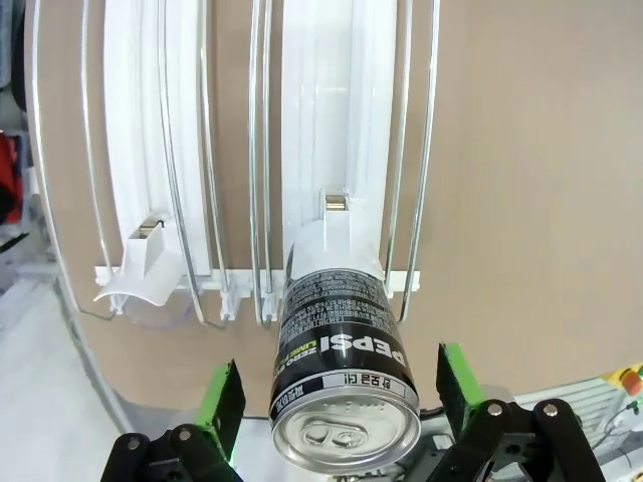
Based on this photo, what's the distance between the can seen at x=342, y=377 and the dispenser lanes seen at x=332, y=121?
150 millimeters
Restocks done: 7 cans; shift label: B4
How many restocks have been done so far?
So far, 7 cans have been restocked.
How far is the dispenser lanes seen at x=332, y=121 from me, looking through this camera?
205 millimeters
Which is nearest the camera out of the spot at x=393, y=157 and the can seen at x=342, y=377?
the can seen at x=342, y=377
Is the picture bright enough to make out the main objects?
Yes, the scene is brightly lit and the main objects are easy to make out.
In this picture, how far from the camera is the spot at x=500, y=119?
212 millimeters
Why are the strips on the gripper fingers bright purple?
They're green, not purple.
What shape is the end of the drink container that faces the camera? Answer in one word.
Round
